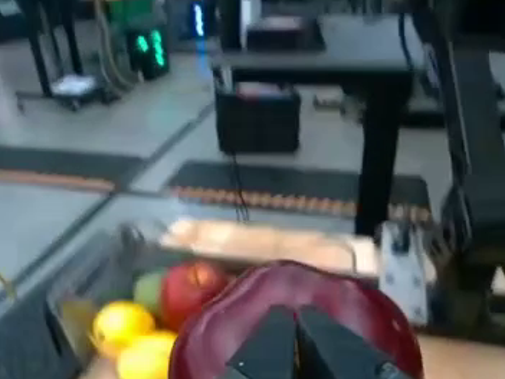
Depth check: which is nearer the camera, the lemon at 124,322 or the red pepper? Answer in a sentence.
The closer one is the red pepper.
Set the gripper width for the lemon at 124,322: how wide is it? Tell me briefly.
roughly 59mm
Please estimate how far the red pepper at 281,283 lies from the lemon at 124,322. Tell me briefly.
Around 350mm.
